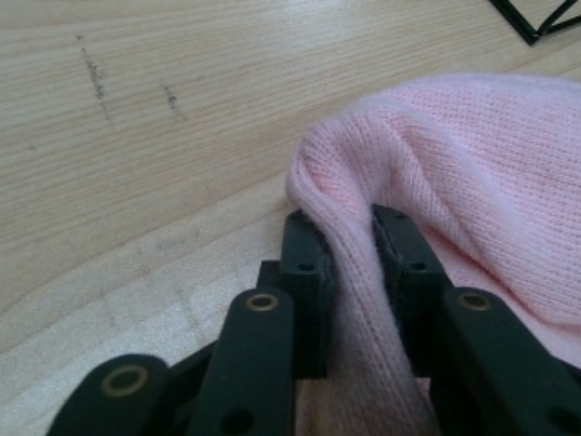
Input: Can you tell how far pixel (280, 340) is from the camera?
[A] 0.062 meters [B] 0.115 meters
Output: A
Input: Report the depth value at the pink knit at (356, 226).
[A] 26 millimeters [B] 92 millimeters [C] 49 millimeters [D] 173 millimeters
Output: B
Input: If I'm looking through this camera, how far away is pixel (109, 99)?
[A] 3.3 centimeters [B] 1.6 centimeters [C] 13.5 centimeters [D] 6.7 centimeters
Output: C
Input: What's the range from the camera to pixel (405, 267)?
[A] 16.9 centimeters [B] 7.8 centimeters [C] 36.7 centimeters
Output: B
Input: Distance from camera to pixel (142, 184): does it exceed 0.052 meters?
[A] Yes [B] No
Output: A
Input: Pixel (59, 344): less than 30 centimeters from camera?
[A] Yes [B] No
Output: A
